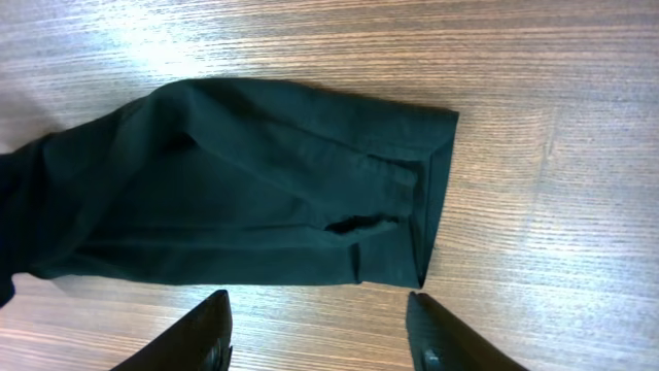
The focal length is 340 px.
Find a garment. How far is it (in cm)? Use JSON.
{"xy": [259, 181], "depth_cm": 23.5}
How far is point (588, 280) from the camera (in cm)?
23.4
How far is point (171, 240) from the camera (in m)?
0.272
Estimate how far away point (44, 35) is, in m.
0.244
